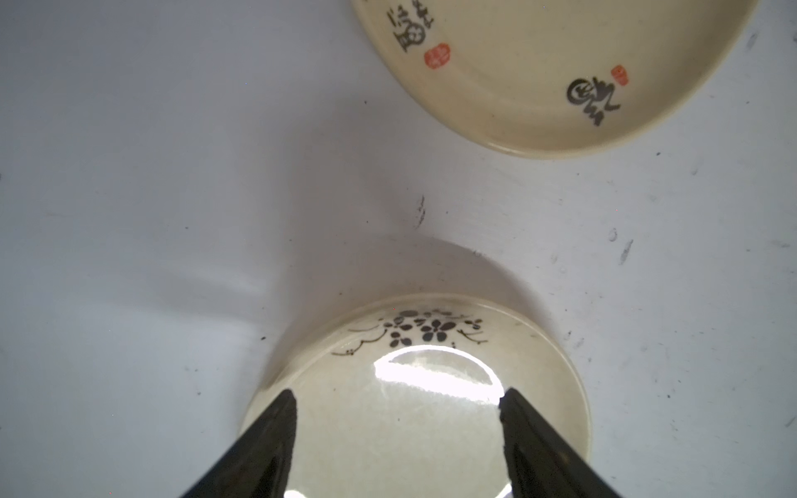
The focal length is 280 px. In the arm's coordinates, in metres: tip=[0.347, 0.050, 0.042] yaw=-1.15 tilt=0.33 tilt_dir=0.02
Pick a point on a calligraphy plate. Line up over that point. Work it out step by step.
Calligraphy plate: at (402, 376)
Where the gripper would land: (388, 353)
Offset right in the image ~ 0.007 m
Offset up in the image ~ -0.011 m
Image right, in the arm's axes = (cos(yaw), sin(yaw)) = (cos(-1.15), sin(-1.15)) = (0.408, -0.913)
Image up, in the arm's axes = (-sin(yaw), cos(yaw)) = (0.913, 0.408)
Move = offset right * image right + offset up * image up = 0.007 * (0.408, -0.913) + (-0.011) * (0.913, 0.408) = (-0.007, -0.011) m
New position = tip + move = (0.347, 0.050) + (-0.007, -0.011) = (0.340, 0.039) m
Length of the move = sqrt((-0.007)**2 + (-0.011)**2) = 0.013 m
Lined up to begin with (within 0.02 m)? 0.013 < 0.02, so yes
